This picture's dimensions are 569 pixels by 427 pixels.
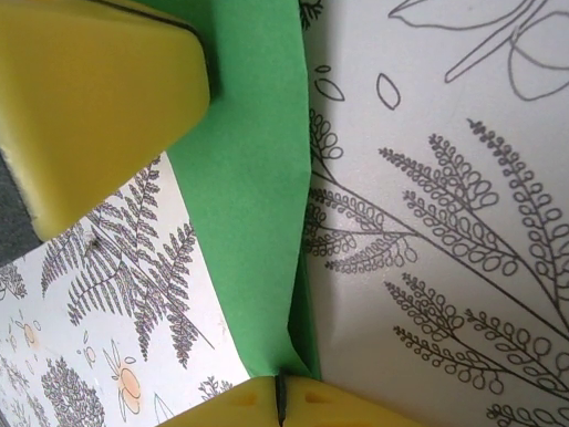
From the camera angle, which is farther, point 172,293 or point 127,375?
point 127,375

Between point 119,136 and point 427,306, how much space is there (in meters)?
0.056

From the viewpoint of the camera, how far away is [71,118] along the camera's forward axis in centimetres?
6.2

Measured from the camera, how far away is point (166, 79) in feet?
0.240

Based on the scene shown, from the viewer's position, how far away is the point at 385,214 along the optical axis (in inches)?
2.77

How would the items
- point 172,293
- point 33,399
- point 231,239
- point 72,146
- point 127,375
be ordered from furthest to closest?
point 33,399 > point 127,375 > point 172,293 > point 231,239 > point 72,146

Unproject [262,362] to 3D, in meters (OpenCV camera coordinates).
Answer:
(-0.005, 0.033, 0.094)

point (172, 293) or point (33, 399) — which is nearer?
point (172, 293)

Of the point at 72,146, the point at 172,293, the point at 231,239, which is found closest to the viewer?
the point at 72,146

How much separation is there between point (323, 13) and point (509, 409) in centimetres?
6.8

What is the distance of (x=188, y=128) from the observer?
8.0 centimetres

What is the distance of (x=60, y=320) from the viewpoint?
0.163 metres

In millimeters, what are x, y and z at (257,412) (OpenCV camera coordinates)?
(-5, 34, 73)

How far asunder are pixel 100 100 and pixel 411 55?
0.151ft

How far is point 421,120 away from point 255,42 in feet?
0.104

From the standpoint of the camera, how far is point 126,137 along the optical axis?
0.070m

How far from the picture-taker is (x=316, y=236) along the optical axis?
0.080m

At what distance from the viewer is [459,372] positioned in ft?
0.223

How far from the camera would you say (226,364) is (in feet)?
0.342

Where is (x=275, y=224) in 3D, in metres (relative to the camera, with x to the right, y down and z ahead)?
(-0.002, 0.002, 0.082)

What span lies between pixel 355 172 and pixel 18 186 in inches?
2.01

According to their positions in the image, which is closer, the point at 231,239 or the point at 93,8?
the point at 93,8
